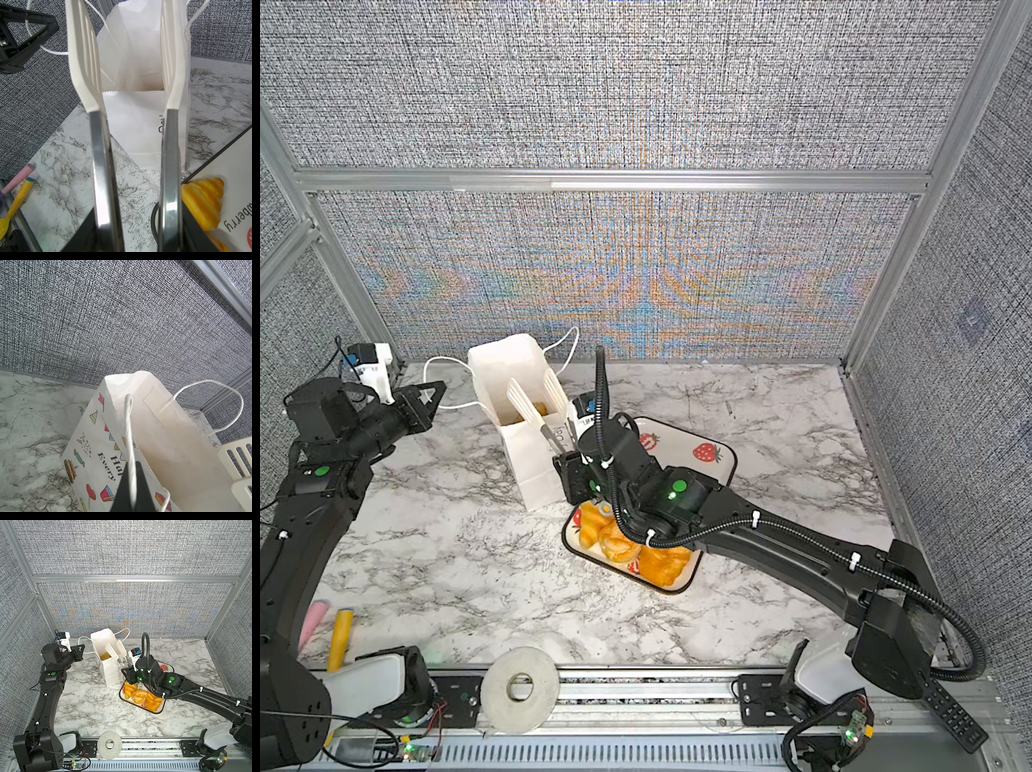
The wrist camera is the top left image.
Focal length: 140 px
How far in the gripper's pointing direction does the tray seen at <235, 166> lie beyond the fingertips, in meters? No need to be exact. Approx. 0.17 meters.
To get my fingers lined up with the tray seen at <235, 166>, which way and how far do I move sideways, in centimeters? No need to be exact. It's 21 centimeters to the right.
